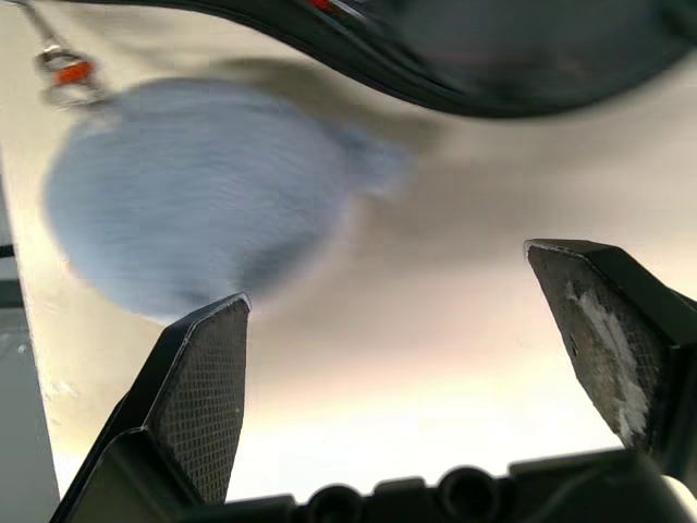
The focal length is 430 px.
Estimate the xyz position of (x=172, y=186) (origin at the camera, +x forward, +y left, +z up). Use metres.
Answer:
(0.132, 0.053, 0.023)

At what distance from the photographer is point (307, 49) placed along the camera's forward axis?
13.1 cm

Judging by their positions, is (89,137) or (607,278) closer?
(607,278)

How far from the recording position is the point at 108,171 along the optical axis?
0.440 ft

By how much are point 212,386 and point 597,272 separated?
7.2cm

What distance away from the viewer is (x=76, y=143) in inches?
5.29

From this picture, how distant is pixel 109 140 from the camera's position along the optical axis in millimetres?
134

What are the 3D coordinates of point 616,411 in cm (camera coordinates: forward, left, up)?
(7.3, -4.7, -2.6)

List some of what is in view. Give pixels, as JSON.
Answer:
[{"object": "charm", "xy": [196, 213]}]

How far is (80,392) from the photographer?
6.29 inches

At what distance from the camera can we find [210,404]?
78mm

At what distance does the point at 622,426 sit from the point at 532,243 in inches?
1.79

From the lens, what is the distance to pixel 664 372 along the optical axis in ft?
0.197

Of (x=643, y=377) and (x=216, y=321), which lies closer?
(x=643, y=377)

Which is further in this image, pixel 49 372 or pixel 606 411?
pixel 49 372

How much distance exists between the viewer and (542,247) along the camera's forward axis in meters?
0.097

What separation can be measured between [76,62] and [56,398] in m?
0.119
